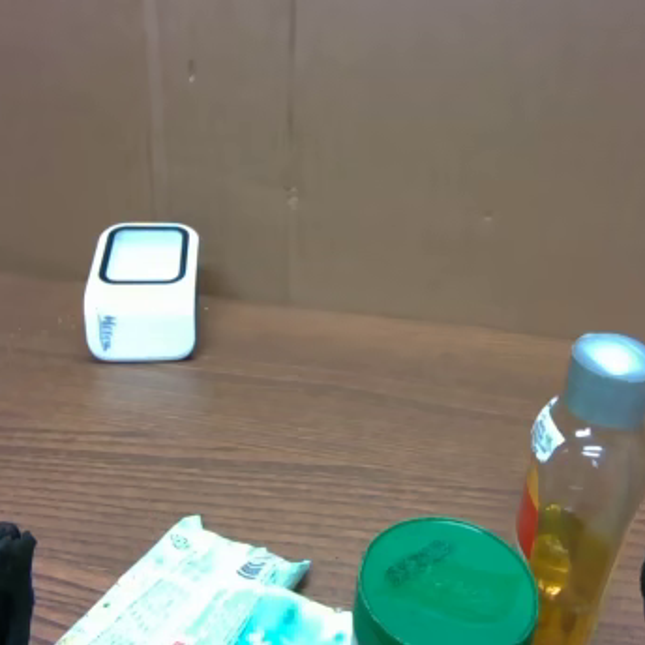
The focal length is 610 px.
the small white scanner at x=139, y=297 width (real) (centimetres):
9
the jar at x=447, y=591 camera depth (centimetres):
21
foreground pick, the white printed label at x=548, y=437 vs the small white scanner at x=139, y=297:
white printed label
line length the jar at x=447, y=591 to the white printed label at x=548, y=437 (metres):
0.07
